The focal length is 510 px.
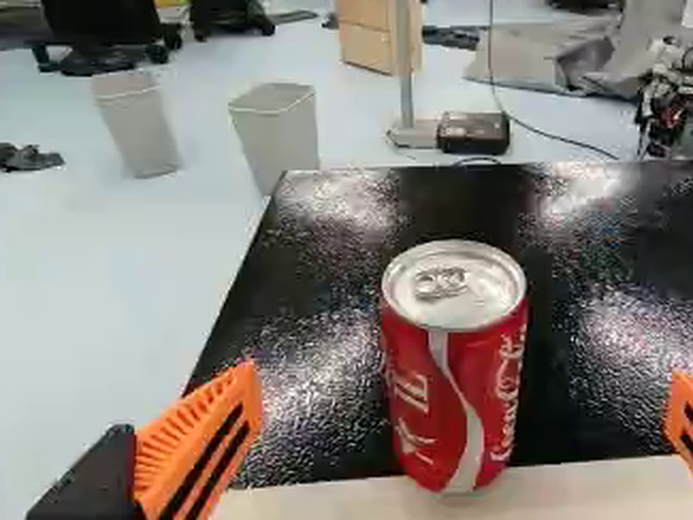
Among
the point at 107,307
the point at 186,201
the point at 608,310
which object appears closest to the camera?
the point at 608,310

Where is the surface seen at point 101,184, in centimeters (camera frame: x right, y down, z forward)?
(-102.1, -32.4, 250.2)

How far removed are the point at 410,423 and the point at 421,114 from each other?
287.9 cm

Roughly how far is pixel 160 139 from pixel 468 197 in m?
2.20

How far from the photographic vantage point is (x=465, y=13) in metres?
5.04

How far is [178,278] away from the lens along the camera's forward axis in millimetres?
1850

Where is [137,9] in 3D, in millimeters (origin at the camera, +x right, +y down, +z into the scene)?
(-1386, -1722, 3939)

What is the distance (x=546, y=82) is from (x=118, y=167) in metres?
2.41

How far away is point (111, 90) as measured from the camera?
2418 millimetres

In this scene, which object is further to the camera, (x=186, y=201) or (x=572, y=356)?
(x=186, y=201)

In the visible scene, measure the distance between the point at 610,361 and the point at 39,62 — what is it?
473.0 centimetres

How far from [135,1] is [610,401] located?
4.38m

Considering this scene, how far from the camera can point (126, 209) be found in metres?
2.29

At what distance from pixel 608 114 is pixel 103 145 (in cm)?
266.8

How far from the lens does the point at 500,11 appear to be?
4966 mm

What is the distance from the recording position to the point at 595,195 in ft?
1.41

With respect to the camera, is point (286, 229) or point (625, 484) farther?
point (286, 229)

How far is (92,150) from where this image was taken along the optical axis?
283.5 centimetres

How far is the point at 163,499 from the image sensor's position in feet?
0.44

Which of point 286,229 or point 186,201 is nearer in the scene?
point 286,229

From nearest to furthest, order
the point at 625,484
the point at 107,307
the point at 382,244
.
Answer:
1. the point at 625,484
2. the point at 382,244
3. the point at 107,307

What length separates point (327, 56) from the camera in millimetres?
4090

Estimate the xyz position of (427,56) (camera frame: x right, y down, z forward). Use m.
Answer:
(0.625, -1.568, 3.903)
